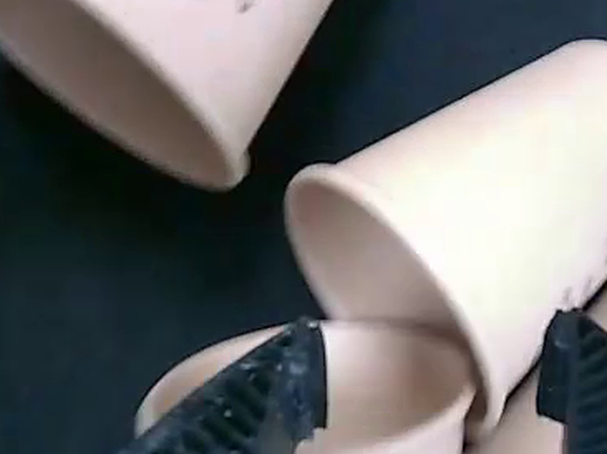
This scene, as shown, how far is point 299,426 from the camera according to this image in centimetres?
12.1

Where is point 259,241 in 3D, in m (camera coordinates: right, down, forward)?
(-0.012, 0.004, 0.207)

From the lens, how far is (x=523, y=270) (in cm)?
15.0

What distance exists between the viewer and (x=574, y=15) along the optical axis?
9.01 inches

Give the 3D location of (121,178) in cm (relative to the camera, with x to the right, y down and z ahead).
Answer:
(-4.6, -1.2, 19.8)

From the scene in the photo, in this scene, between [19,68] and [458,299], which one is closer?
[458,299]

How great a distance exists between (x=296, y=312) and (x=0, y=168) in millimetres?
82

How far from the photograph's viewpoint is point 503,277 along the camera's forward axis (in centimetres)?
14.7

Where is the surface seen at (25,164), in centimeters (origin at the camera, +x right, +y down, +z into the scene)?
(-6.8, -1.5, 19.4)

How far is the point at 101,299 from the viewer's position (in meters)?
0.199

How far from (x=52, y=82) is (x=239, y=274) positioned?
0.066 meters

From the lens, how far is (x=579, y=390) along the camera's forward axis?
104 mm

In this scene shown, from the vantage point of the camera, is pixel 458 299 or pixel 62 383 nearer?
pixel 458 299

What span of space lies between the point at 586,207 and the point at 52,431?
0.142m

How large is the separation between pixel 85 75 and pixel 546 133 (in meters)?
0.107

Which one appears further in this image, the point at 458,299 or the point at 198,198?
the point at 198,198

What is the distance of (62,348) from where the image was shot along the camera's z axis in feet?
0.647

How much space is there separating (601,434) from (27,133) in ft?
0.503

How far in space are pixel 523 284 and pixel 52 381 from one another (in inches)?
4.74

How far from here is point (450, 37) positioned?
8.63 inches

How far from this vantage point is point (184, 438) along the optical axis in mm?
103
